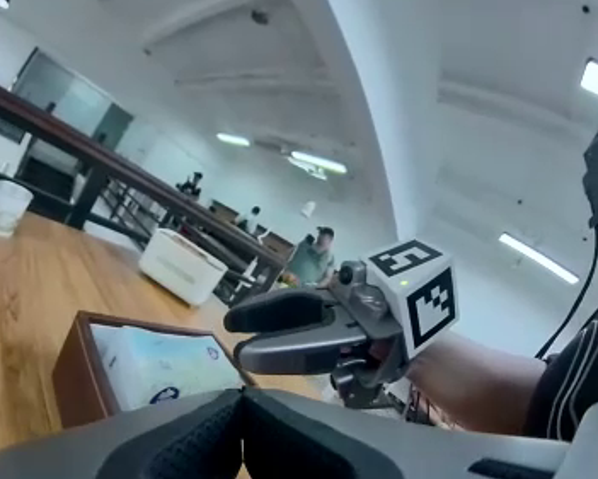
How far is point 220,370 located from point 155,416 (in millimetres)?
238

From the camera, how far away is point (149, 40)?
3.769 m

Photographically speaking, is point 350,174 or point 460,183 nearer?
point 460,183

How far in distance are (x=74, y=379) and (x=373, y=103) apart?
2.103 m

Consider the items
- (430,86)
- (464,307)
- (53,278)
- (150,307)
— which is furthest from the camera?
(464,307)

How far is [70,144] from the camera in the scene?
1.853 ft

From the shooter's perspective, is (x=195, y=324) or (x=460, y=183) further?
(x=460, y=183)

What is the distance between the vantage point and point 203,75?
4.461m

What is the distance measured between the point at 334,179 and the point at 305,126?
1196 millimetres

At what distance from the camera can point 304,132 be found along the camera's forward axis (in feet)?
16.056

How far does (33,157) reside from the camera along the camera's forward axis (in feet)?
9.927

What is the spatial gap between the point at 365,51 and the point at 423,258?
178.3cm

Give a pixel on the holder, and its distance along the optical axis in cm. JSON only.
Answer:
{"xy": [89, 370], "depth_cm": 14.3}

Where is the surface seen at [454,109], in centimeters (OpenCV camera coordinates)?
(185.8, -150.3, 281.0)

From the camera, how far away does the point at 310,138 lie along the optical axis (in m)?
4.935

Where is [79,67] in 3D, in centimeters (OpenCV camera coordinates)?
(-381.4, -339.3, 323.1)

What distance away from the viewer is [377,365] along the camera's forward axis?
0.214m

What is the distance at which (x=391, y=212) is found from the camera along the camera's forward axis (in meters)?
3.138
